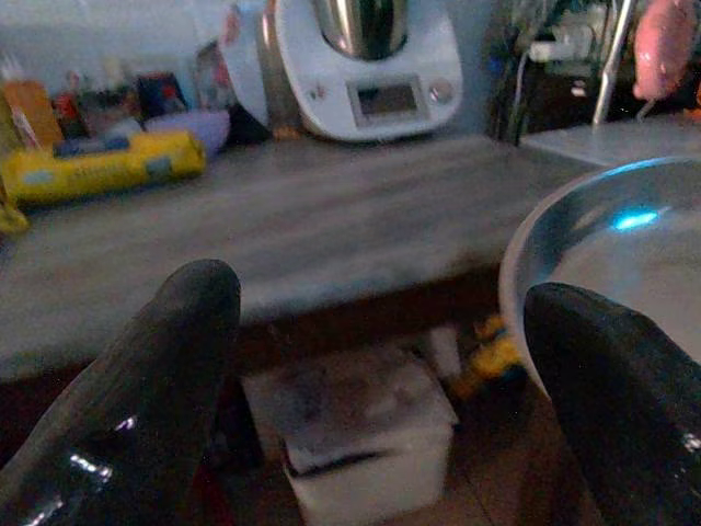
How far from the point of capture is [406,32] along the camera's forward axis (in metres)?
0.71

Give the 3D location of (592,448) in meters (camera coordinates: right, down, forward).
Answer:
(0.040, 0.032, 0.076)

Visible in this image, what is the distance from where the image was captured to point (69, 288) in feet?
1.22

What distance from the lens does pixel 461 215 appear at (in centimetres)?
43.9

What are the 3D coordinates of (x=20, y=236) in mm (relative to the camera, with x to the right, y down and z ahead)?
(-369, -28, 488)

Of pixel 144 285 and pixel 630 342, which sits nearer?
pixel 630 342

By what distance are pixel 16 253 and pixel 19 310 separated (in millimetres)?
134

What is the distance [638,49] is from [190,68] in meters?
0.73

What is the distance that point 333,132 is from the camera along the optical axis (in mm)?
662

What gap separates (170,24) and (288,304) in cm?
67.5

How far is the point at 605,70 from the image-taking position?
27.65 inches

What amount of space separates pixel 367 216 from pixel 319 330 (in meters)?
0.15

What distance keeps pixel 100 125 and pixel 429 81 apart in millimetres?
526

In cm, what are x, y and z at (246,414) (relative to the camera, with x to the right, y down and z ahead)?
(-22.4, 31.4, 91.7)

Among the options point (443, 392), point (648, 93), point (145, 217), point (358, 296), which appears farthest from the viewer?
point (443, 392)

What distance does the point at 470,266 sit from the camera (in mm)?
366

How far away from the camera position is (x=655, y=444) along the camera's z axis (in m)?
0.06

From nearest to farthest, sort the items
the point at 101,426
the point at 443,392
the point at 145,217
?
1. the point at 101,426
2. the point at 145,217
3. the point at 443,392

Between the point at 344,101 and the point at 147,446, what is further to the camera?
the point at 344,101

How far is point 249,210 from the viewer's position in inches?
19.48

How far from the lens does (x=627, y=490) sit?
0.07 m

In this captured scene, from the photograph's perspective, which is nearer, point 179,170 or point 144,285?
point 144,285

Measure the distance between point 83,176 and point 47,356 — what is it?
0.33 meters
